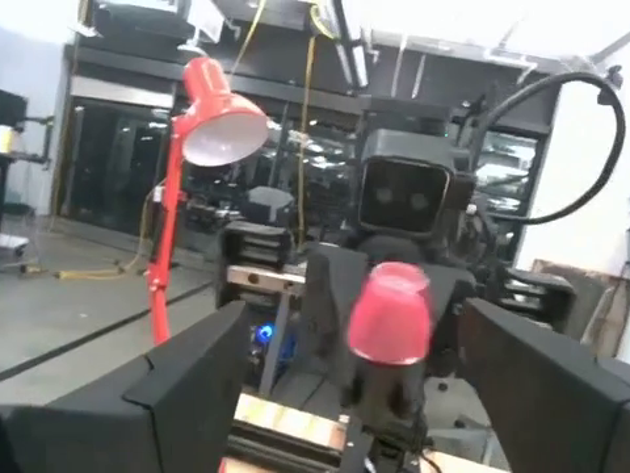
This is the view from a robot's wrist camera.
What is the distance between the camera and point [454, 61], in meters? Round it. Roughly 4.26 m
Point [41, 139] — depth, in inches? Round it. Roughly 168 in
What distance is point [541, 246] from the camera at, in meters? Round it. Roughly 3.77 m
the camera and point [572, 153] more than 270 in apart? Nope
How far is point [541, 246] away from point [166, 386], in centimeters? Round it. Roughly 424 cm
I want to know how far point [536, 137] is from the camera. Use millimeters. Roughly 3947 mm
